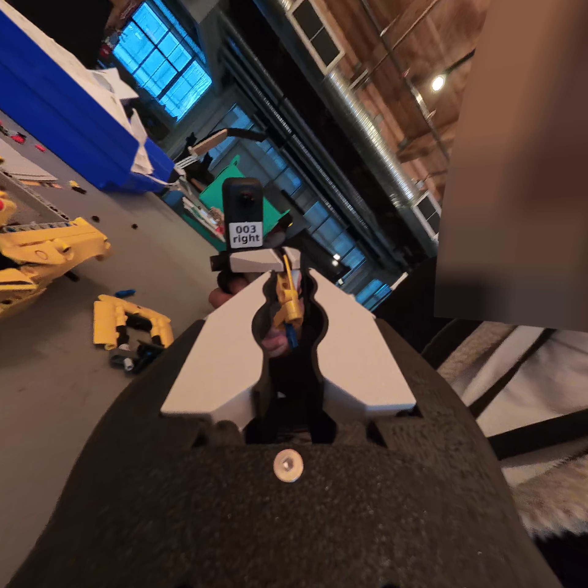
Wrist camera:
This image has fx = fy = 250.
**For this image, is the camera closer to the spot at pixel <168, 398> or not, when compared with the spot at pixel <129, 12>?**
yes

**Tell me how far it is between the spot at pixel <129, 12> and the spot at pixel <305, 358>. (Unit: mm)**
4905 mm

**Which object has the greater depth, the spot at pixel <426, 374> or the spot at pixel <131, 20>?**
the spot at pixel <131, 20>

